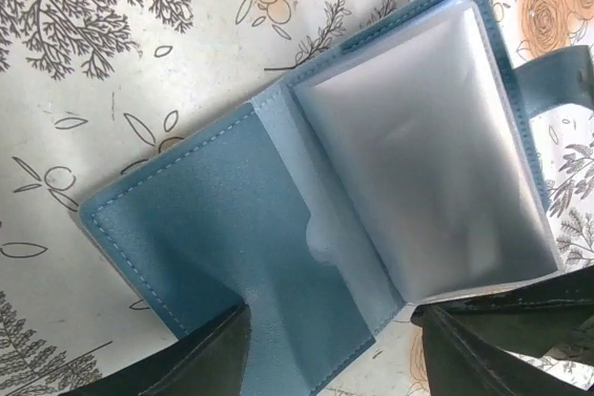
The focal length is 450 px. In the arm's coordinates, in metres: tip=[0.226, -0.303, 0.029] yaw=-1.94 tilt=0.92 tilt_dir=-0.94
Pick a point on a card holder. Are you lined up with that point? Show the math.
Card holder: pixel (227, 226)
Going straight down, the gripper lands at: (306, 302)
Gap right in the image ≈ -0.028 m
Gap up in the image ≈ 0.029 m
Image right, in the arm's axes = (cos(yaw), sin(yaw)) = (cos(-1.94), sin(-1.94)) = (-0.361, -0.933)
Image up, in the arm's axes = (-sin(yaw), cos(yaw)) = (0.933, -0.361)
Move = gap right × image right + gap up × image up = -0.028 × (-0.361, -0.933) + 0.029 × (0.933, -0.361) = (0.037, 0.016) m
New position = tip + move = (0.226, -0.303) + (0.037, 0.016) = (0.263, -0.287) m
Distance to move = √(0.037² + 0.016²) = 0.040 m
Lined up (within 0.02 m)? 0.040 ≥ 0.02, so no
